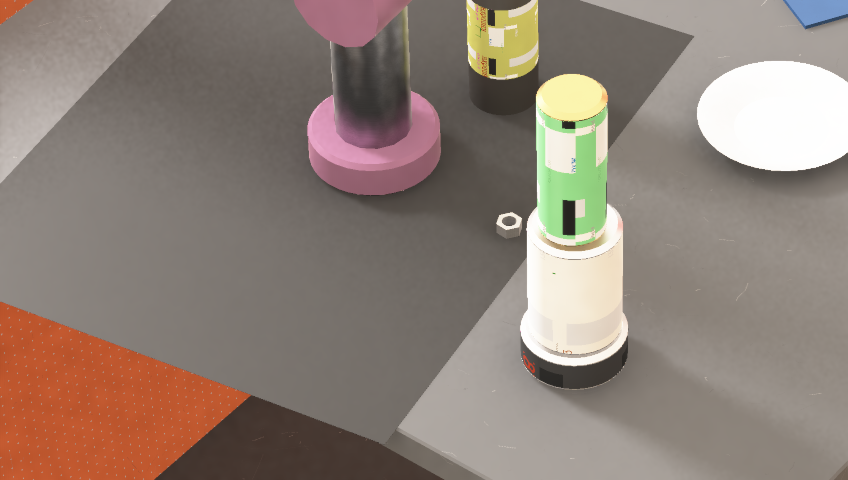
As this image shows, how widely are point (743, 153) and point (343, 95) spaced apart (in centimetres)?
34.1

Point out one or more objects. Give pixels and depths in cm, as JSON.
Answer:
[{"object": "can", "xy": [572, 159], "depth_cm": 268.1}, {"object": "nut", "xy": [506, 229], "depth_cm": 296.3}]

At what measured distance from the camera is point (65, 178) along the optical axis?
3.042 m

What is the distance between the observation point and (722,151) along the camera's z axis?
3015mm

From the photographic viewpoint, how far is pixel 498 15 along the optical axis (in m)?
3.011

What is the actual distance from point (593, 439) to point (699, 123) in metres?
0.367

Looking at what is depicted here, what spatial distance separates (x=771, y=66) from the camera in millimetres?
3097

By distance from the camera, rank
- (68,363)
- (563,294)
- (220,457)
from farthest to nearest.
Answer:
(220,457)
(68,363)
(563,294)

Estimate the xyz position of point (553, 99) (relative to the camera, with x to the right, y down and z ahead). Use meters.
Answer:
(0.096, -0.104, 2.668)

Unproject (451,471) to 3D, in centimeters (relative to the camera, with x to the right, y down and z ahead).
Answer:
(2.1, 18.0, 279.6)

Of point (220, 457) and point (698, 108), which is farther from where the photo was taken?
point (220, 457)

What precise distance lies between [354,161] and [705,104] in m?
0.309

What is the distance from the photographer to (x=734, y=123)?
3.062 m

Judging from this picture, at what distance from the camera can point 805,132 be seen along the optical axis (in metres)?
3.051

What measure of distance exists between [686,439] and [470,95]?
445 millimetres

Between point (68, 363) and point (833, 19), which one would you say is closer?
point (833, 19)

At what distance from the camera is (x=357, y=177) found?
299.7cm

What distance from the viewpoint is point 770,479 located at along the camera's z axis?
9.055 feet
